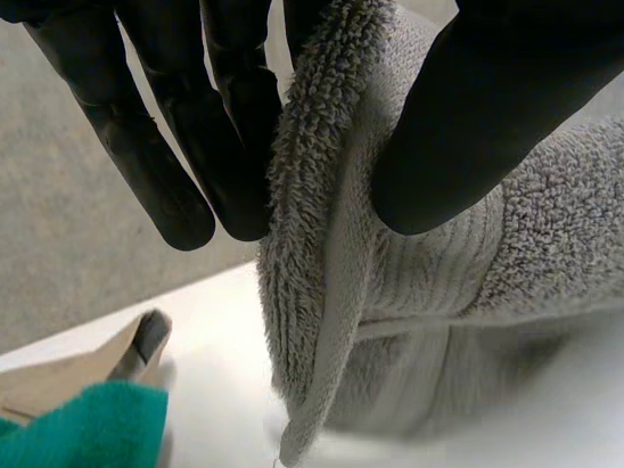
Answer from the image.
Need the closer of the spot at pixel <218, 400> and the spot at pixel <17, 314> to the camera. the spot at pixel <218, 400>
Need the closer of the spot at pixel <133, 298> and the spot at pixel <182, 392> to the camera. the spot at pixel <182, 392>
Need the closer of the spot at pixel <239, 375> and the spot at pixel <120, 181> to the camera. the spot at pixel <239, 375>
How much distance separates the camera from the spot at pixel <200, 355> (cm)? A rough figure will do. roughly 47 cm
